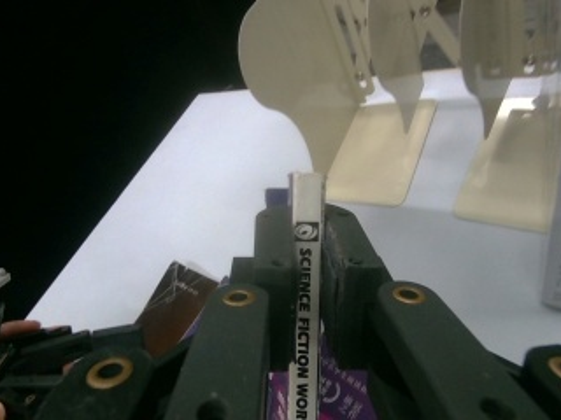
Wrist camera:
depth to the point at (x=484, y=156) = 13 in
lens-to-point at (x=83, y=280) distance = 18 in
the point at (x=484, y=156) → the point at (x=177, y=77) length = 58 in
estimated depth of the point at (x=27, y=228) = 44 in
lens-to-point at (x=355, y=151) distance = 15 in
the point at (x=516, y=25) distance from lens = 12 in
